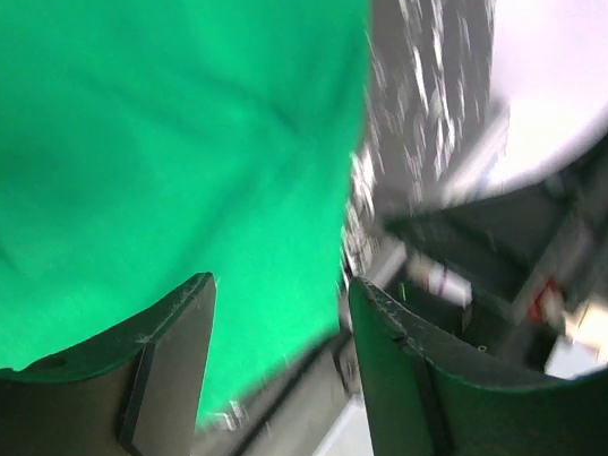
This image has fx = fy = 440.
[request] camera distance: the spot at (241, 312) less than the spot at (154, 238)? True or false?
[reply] False
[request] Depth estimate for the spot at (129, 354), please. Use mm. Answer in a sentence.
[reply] The camera's distance to the spot at (129, 354) comes out to 79 millimeters.
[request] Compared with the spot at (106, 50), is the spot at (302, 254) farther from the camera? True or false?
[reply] True
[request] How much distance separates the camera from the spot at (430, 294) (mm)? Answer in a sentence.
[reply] Looking through the camera, the spot at (430, 294) is about 448 millimeters away.
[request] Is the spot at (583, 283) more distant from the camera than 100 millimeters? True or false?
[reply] True
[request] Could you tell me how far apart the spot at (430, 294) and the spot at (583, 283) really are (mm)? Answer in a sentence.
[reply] The 3D distance between the spot at (430, 294) and the spot at (583, 283) comes to 258 millimeters.
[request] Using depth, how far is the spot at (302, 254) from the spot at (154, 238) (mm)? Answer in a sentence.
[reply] Measured point to point, the spot at (302, 254) and the spot at (154, 238) are 129 millimeters apart.
